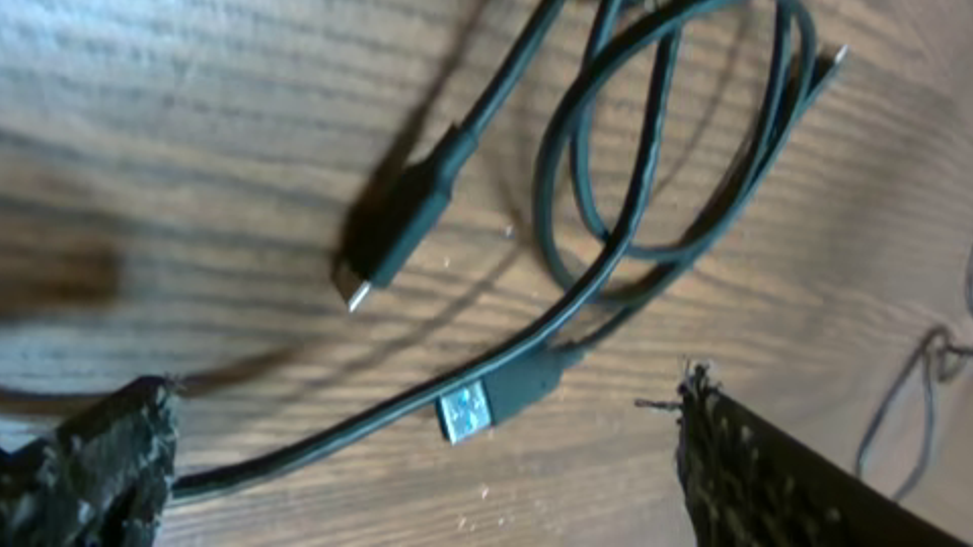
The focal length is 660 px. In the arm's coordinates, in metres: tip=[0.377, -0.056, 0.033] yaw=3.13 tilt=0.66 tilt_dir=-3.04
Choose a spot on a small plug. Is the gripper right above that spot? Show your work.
Small plug: at (382, 244)
Going straight down, the gripper lands at: (291, 287)
Gap right in the image ≈ 0.016 m
Gap up in the image ≈ 0.007 m
Image right, in the arm's axes = (cos(yaw), sin(yaw)) = (cos(3.13), sin(3.13)) = (-1.000, 0.012)
Image up, in the arm's axes = (-sin(yaw), cos(yaw)) = (-0.012, -1.000)
Move = gap right × image right + gap up × image up = 0.016 × (-1.000, 0.012) + 0.007 × (-0.012, -1.000) = (-0.016, -0.007) m
New position = tip + move = (0.377, -0.056) + (-0.016, -0.007) = (0.361, -0.063) m
Length of the move = √((-0.016)² + (-0.007)²) = 0.017 m
Lined up (within 0.02 m)? 0.017 < 0.02, so yes
